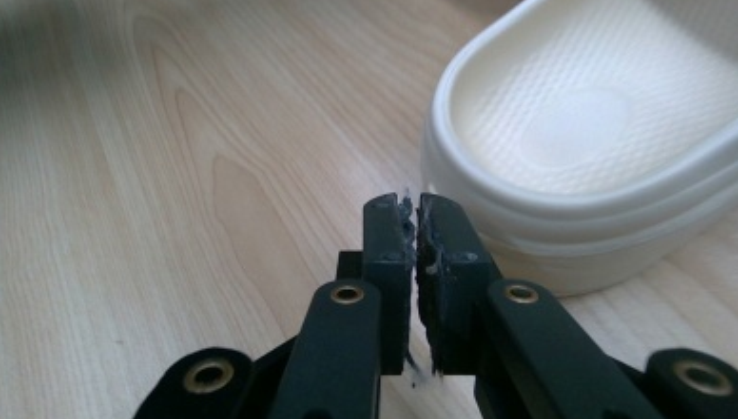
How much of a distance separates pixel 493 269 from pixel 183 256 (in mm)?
136

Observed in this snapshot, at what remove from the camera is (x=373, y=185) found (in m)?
0.172

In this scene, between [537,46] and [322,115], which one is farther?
[322,115]

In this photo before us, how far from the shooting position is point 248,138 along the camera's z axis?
0.197 m

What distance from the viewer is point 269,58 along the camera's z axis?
226 millimetres

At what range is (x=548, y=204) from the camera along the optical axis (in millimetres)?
120

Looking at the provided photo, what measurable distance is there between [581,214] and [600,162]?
4.7cm

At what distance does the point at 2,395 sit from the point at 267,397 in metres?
0.153

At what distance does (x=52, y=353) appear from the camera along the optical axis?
15.7 cm

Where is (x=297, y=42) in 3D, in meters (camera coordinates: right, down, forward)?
(-0.039, -0.092, 0.228)

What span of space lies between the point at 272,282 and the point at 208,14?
190mm

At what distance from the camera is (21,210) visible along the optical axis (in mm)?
197

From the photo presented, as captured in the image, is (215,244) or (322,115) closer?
(215,244)

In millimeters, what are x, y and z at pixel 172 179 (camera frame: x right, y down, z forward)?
(-91, -14, 191)

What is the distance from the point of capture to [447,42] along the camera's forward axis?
20.9cm

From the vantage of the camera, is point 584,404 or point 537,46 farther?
point 537,46

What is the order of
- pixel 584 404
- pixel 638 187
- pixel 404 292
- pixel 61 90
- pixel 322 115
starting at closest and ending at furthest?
1. pixel 584 404
2. pixel 404 292
3. pixel 638 187
4. pixel 322 115
5. pixel 61 90

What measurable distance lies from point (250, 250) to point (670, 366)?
0.464 ft

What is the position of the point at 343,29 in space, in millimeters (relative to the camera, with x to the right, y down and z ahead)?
(-14, -99, 228)

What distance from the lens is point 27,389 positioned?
0.151m

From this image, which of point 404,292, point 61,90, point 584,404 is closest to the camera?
point 584,404

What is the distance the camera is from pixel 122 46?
254mm

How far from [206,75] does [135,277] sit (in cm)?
11.7
